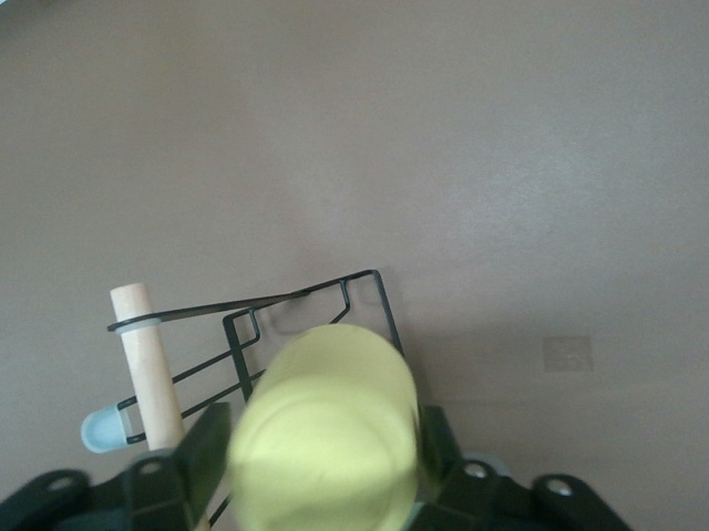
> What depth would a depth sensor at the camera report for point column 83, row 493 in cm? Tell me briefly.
Maybe 10.3 cm.
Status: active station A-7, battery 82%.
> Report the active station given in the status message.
The active station is A-7.
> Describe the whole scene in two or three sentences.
A dark gripper at the bottom of the view holds a pale yellow, rounded object in front of a plain greyish-beige surface. Behind it is a black wire rack with a light wooden rod and a pale blue rounded piece at its left end. A faint square patch shows on the surface to the right.
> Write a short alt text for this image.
A robot gripper with a pale yellow cylindrical object near a black wire rack.
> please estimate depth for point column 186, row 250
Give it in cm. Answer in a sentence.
Point column 186, row 250 sits about 36.1 cm away.
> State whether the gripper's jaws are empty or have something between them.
Something between them
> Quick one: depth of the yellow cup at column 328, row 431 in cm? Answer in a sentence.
It's roughly 12.5 cm from the lens.
